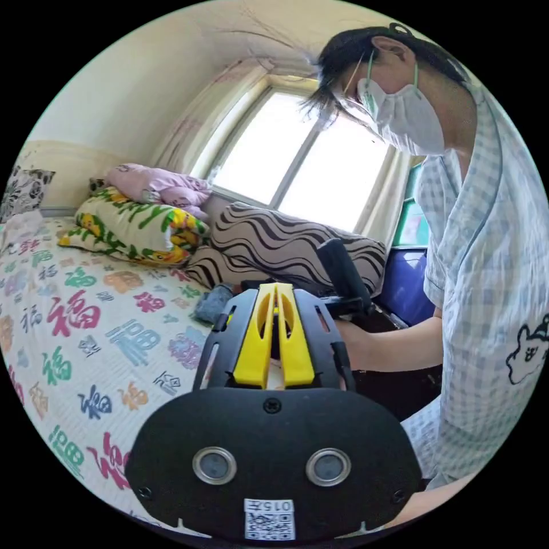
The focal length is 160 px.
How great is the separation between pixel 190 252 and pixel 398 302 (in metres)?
1.28

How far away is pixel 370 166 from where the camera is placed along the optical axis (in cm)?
116.6

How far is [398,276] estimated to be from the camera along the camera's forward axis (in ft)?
2.35

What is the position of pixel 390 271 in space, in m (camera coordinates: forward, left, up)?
(0.796, -0.669, 0.053)

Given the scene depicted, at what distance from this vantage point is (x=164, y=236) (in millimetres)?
676

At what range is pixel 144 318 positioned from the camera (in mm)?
462

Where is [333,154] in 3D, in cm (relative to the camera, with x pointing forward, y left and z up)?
(119.5, -54.3, 120.5)

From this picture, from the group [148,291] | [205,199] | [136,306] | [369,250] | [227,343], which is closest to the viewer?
[227,343]

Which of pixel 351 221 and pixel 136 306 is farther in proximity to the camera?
pixel 351 221

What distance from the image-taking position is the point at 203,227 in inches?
40.43

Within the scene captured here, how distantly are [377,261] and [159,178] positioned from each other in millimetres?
1346

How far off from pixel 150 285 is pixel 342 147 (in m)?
1.90

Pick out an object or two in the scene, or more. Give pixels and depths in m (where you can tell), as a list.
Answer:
- zebra-striped cushion (274,246): 0.888 m
- window (298,166)
- checked shirt (486,286)
- jeans (210,303): 0.690 m

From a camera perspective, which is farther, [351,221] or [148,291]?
[351,221]

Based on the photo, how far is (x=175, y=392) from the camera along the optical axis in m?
0.30

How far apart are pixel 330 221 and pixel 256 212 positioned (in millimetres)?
730

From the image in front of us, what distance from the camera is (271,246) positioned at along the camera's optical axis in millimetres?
890

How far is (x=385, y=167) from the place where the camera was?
3.579 feet
